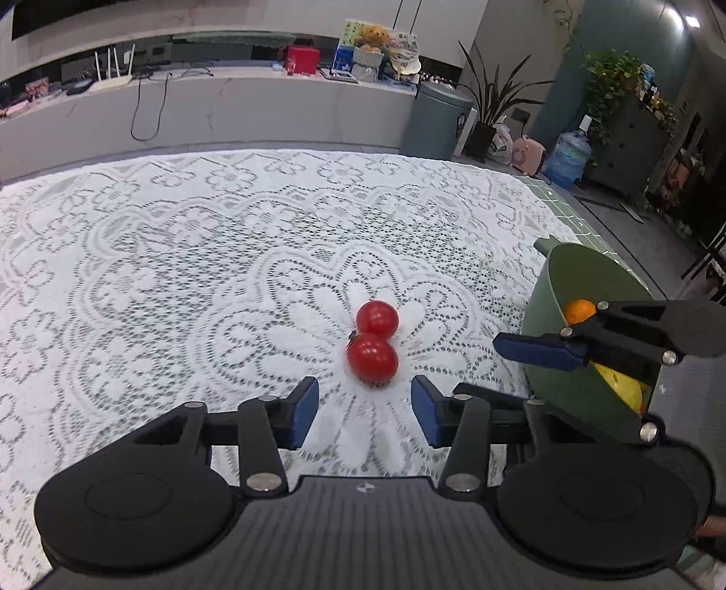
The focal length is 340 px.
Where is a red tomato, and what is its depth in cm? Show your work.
Position in the image: (376, 316)
Edges: (357, 313), (398, 324)
Span in pixels = √((398 − 357)² + (324 − 313)²) = 42 px
Physical span ≈ 2.9 cm
Depth = focal length × physical span / span in pixels = 340 × 2.9 / 42 = 23.5 cm
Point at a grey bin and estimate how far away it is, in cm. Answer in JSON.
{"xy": [439, 111], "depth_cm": 124.6}
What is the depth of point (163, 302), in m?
0.219
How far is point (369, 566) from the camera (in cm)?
4.0
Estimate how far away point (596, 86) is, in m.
1.661
